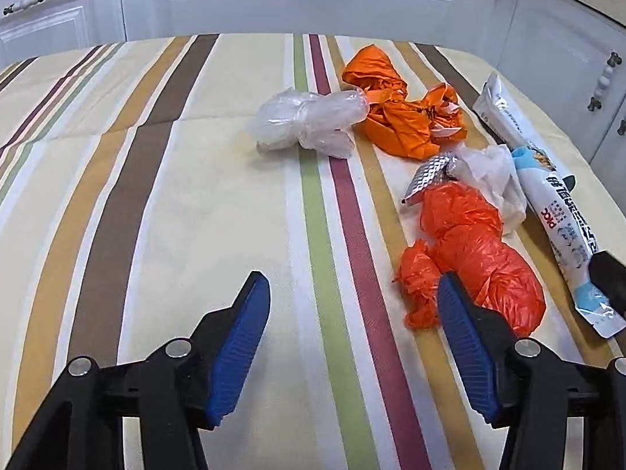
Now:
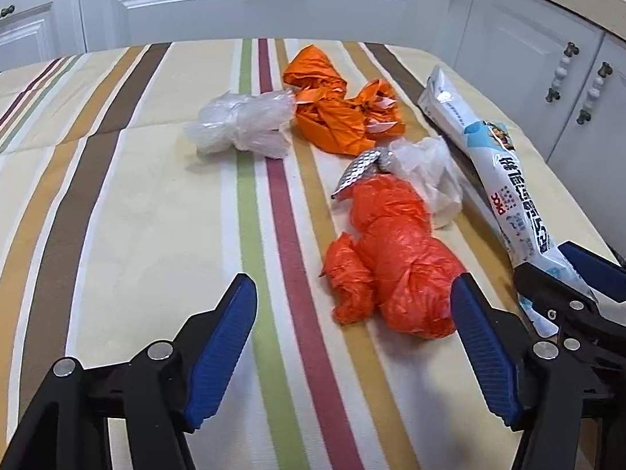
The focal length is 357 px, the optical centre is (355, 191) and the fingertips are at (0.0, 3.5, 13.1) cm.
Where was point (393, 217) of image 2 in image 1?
[471, 225]
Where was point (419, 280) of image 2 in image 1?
[499, 289]
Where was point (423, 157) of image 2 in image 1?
[491, 165]
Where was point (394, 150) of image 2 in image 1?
[465, 157]
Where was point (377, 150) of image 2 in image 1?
[445, 155]
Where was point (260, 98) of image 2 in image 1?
[327, 97]
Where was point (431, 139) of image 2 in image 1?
[495, 148]
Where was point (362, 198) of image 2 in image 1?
[436, 204]
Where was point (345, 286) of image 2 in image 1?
[423, 292]
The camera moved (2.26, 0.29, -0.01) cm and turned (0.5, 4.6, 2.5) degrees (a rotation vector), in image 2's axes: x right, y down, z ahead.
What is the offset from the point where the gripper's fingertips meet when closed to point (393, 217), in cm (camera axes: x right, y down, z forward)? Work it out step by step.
In image 1: (471, 225)
Lens distortion: too large to triangulate
Depth ~ 15.1 cm
Right of the camera = (x - centre x) * depth / focal length = (393 - 355) * 15.1 / 357 = 1.6 cm
Down from the camera = (y - centre y) * depth / focal length = (217 - 191) * 15.1 / 357 = 1.1 cm
From the fingertips = (right, down, depth) - fingertips = (1.6, 1.1, 15.1) - (0.0, 3.5, 13.1) = (1.6, -2.4, 2.0) cm
Between the fingers? no
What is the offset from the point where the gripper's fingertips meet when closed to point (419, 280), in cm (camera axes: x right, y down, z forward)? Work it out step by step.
In image 1: (499, 289)
Lens distortion: too large to triangulate
Depth ~ 13.0 cm
Right of the camera = (x - centre x) * depth / focal length = (419 - 355) * 13.0 / 357 = 2.3 cm
Down from the camera = (y - centre y) * depth / focal length = (280 - 191) * 13.0 / 357 = 3.2 cm
From the fingertips = (right, down, depth) - fingertips = (2.3, 3.2, 13.0) - (0.0, 3.5, 13.1) = (2.3, -0.3, -0.1) cm
Between the fingers? maybe
